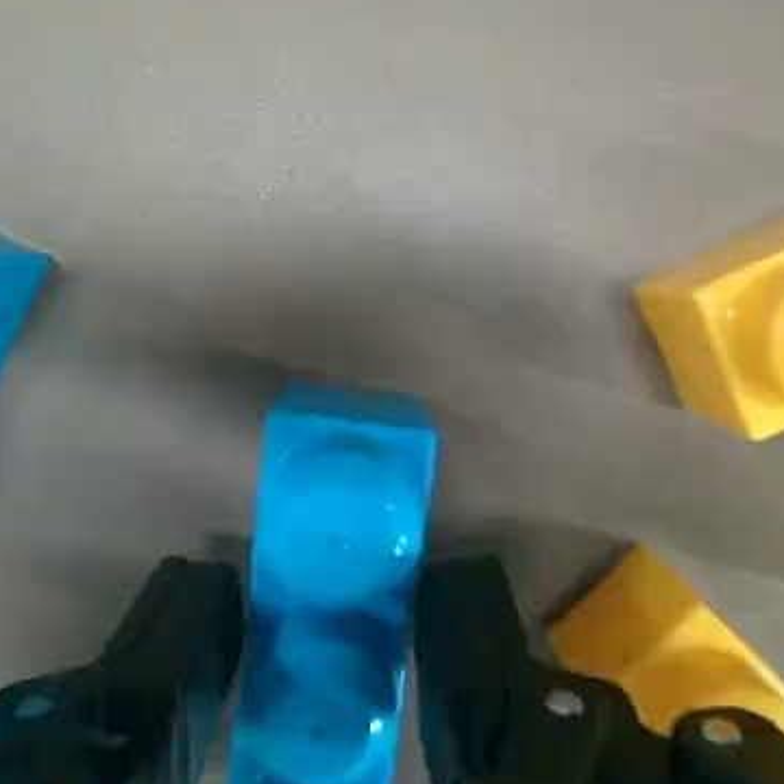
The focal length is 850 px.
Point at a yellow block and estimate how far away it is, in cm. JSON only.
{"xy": [643, 632], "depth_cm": 16.4}
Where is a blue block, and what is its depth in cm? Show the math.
Location: (347, 458)
Edge pixels: (250, 612), (406, 631)
Size in the image = sqrt((406 - 250)^2 + (631 - 612)^2) = 157 px
True size: about 2.6 cm
Depth = focal length * true size / size in the image = 850 * 2.6 / 157 = 14.1 cm
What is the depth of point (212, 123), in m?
0.184
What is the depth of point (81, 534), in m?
0.189
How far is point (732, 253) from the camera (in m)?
0.172
